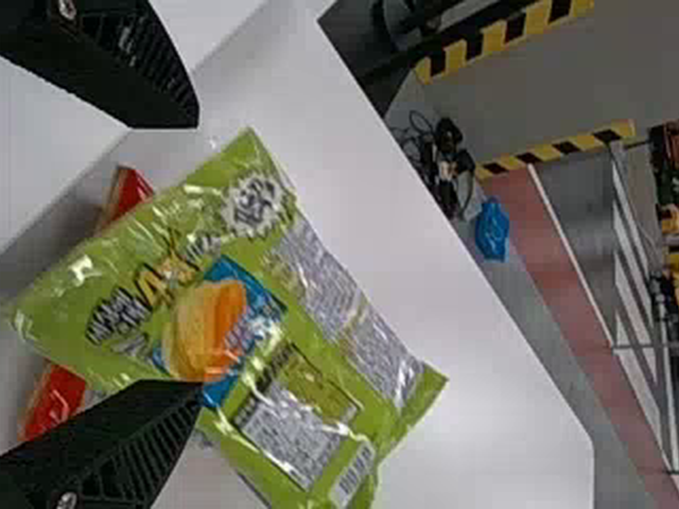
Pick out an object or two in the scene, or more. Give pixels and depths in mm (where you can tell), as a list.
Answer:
- side counter (493, 393): 670 mm
- red snack bag (54, 401)
- green snack bag (223, 308)

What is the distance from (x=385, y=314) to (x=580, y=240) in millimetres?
4102

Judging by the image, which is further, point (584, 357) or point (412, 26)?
point (584, 357)

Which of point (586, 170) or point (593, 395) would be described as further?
point (586, 170)

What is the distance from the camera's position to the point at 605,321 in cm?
423.6

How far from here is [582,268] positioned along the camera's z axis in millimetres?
3899

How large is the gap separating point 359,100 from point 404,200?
0.13m

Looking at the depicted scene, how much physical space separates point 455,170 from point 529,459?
1.65 meters

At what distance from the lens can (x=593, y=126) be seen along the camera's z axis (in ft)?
6.64

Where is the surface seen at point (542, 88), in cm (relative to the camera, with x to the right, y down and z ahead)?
(91.4, -75.3, 200.7)

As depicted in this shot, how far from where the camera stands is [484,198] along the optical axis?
2477 mm

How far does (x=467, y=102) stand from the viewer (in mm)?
2205

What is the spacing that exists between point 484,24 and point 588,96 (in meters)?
1.01

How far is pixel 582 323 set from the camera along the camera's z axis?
3.62 meters

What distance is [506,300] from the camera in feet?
8.43

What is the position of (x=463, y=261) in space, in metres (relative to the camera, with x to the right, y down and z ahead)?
(0.183, 0.011, 0.667)

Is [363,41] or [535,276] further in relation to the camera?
[535,276]

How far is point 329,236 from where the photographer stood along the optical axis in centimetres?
45.1
